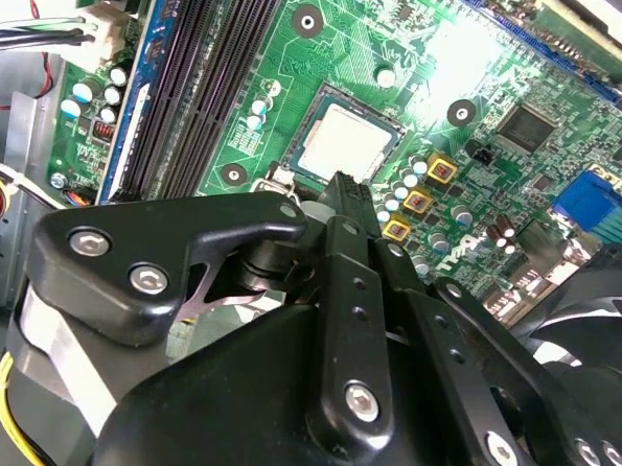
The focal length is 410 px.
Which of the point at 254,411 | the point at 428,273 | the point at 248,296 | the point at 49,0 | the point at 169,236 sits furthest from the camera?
the point at 428,273

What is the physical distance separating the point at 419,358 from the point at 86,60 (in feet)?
0.488

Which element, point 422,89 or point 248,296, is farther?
point 422,89

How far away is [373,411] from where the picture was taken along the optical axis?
6.4cm

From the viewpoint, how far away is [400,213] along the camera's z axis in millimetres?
204

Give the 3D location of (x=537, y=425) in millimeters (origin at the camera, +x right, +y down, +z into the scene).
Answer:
(49, 42, 89)

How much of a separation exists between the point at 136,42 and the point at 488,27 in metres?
0.140

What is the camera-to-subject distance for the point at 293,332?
0.261 ft

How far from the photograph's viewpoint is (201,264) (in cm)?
9.7

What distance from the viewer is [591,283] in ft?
0.508

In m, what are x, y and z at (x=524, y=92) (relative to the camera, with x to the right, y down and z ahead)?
(0.090, -0.059, 0.171)

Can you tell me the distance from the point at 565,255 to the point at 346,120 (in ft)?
0.378

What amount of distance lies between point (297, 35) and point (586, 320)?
16.2 centimetres

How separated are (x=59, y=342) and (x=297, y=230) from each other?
0.059m

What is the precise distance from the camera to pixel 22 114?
18.7 centimetres

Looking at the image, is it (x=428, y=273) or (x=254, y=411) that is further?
(x=428, y=273)

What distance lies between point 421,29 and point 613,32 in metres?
0.078

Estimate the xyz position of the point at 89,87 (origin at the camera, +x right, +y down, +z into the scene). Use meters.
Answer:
(-0.090, -0.060, 0.167)

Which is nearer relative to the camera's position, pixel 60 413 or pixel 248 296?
pixel 248 296

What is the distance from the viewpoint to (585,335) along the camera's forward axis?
0.160m

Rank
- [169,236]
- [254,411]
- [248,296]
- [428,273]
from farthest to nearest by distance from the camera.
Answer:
[428,273] > [248,296] > [169,236] > [254,411]

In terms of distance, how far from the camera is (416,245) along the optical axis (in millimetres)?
216

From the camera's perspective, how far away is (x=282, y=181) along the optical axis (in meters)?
0.196
